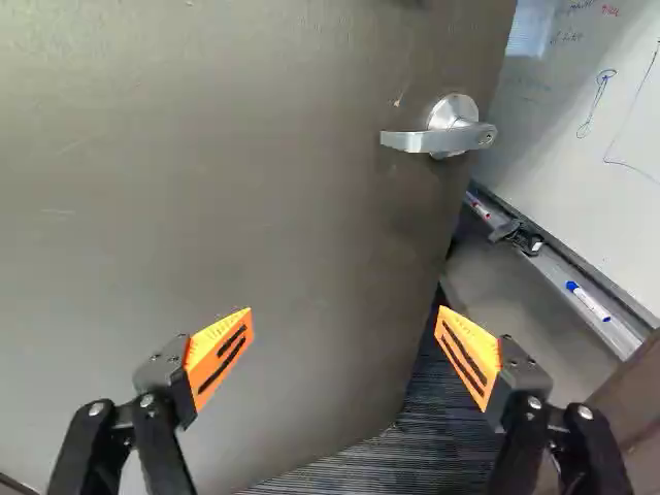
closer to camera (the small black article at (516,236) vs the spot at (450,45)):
the spot at (450,45)
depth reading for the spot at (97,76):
21.5 centimeters
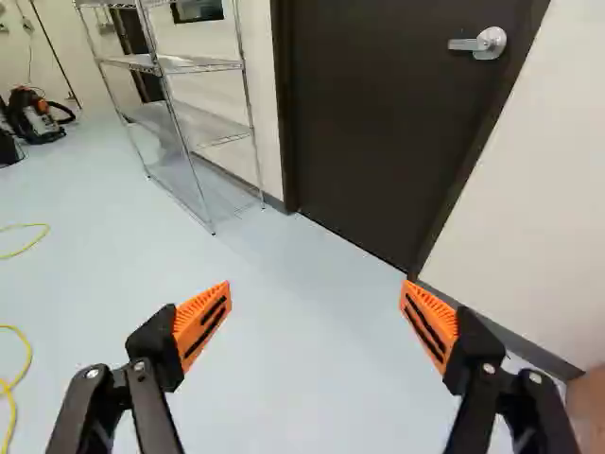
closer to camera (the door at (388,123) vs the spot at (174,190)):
the door at (388,123)
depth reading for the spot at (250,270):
127.2 centimeters
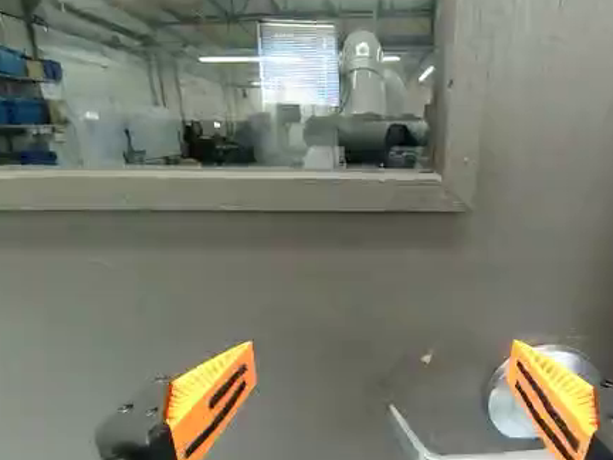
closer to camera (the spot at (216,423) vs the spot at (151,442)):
the spot at (151,442)
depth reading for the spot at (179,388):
14.1 centimeters
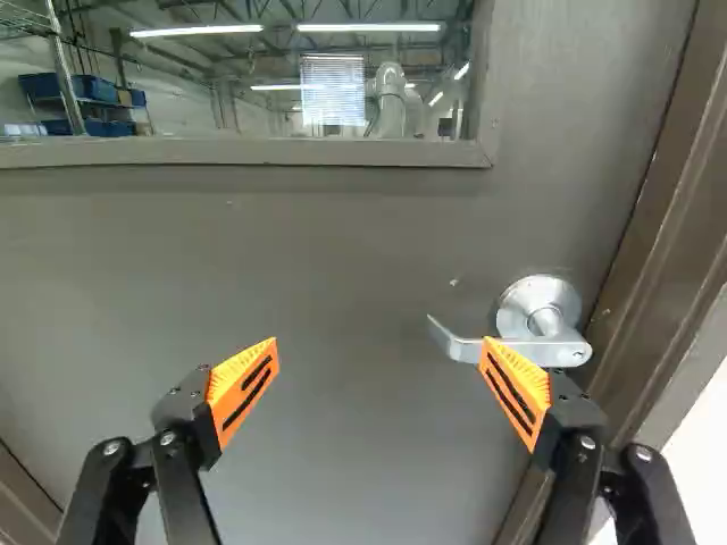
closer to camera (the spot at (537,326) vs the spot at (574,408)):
the spot at (574,408)
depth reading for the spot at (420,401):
33.1 centimeters
